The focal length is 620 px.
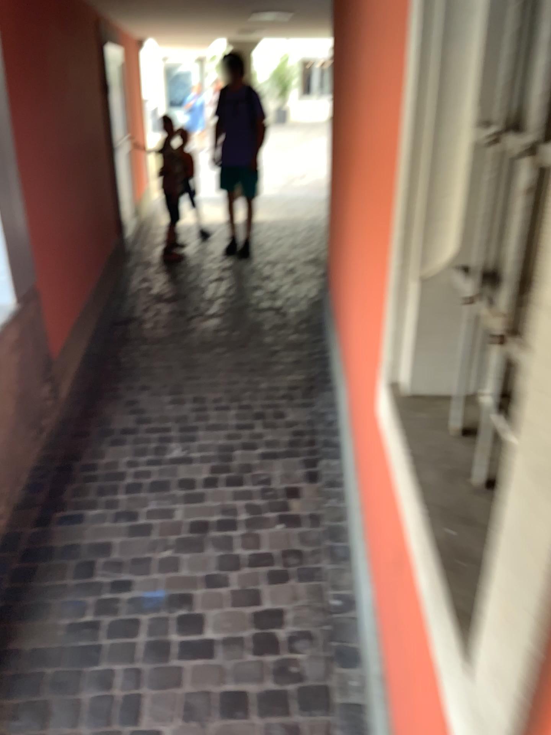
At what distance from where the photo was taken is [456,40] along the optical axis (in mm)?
1082

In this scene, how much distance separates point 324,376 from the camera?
3473 mm

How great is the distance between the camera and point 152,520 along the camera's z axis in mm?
2318

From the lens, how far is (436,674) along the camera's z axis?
87 centimetres

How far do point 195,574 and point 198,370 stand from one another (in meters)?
1.63

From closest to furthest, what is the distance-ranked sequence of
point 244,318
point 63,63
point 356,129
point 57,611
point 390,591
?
1. point 390,591
2. point 57,611
3. point 356,129
4. point 63,63
5. point 244,318

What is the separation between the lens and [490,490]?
1.01 m

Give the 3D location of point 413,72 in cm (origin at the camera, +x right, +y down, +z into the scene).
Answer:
(26, -53, 115)

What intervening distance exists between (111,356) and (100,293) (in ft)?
3.56

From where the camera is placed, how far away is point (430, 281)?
1252mm

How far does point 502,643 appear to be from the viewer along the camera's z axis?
0.59 meters

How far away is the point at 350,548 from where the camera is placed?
7.06ft

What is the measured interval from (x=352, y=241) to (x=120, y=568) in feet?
5.30

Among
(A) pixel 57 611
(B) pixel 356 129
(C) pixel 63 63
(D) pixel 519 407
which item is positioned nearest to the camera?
(D) pixel 519 407

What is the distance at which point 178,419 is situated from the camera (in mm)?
3018

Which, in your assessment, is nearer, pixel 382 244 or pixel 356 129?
pixel 382 244

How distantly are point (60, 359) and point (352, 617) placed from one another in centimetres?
210

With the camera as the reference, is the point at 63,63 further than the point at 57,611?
Yes

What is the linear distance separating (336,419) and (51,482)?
4.33 feet

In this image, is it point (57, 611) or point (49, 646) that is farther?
point (57, 611)

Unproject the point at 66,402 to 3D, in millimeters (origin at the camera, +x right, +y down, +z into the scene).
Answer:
(-1057, 215, 3139)

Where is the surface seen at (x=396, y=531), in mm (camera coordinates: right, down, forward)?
(264, 372, 1342)

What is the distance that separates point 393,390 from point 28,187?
217 cm
